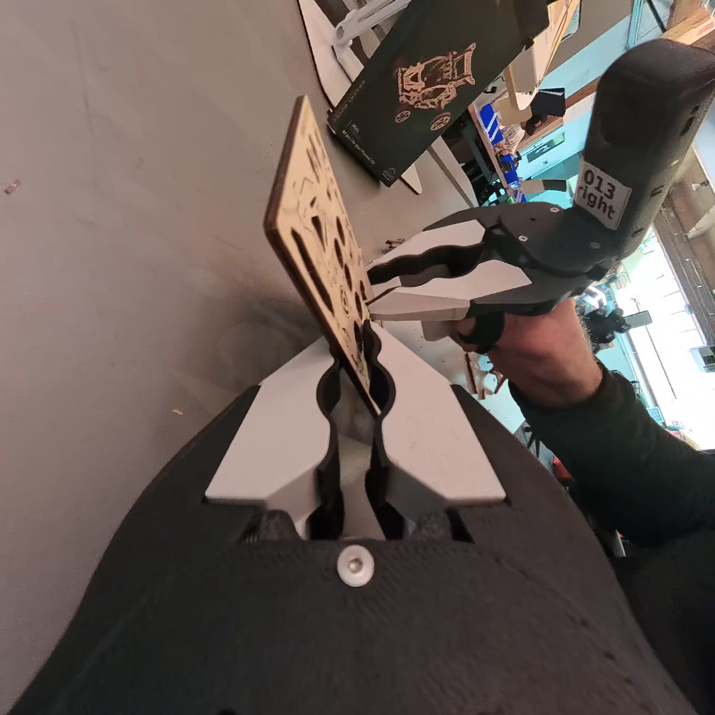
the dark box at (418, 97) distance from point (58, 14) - 249mm.
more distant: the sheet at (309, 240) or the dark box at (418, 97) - The dark box.
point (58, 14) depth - 120mm.
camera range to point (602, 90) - 146mm.
